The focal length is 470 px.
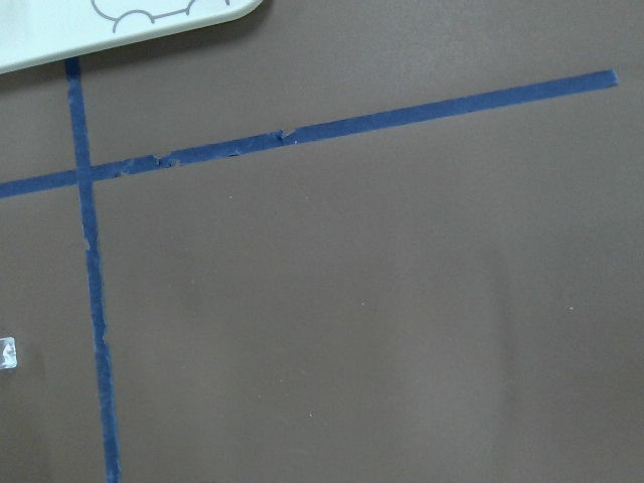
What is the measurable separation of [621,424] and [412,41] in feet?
0.809

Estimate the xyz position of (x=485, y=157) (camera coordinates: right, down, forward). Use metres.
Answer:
(0.094, -0.048, 0.270)

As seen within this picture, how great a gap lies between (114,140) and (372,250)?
0.586 feet

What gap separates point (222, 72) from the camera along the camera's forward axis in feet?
0.957

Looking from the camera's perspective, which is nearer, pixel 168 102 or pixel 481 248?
pixel 481 248

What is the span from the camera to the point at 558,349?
10.18 inches

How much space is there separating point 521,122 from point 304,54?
0.135 meters

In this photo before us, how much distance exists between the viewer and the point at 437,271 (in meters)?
0.269

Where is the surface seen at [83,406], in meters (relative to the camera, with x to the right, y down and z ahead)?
(-0.149, 0.103, 0.289)

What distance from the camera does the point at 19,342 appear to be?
0.972 ft

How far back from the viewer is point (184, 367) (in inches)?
11.14

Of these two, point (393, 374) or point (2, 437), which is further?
point (2, 437)

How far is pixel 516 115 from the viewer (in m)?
0.269

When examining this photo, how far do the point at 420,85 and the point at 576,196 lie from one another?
110 millimetres

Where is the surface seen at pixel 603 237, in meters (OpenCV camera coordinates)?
(0.156, -0.001, 0.259)

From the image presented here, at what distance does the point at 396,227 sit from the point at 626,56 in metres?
0.162

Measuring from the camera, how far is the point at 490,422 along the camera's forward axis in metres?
0.260

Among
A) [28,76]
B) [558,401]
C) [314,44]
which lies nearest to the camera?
[558,401]

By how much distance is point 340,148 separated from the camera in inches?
11.02

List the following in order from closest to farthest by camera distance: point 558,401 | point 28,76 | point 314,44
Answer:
1. point 558,401
2. point 314,44
3. point 28,76

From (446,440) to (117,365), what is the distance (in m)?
0.202

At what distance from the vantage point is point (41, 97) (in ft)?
1.002
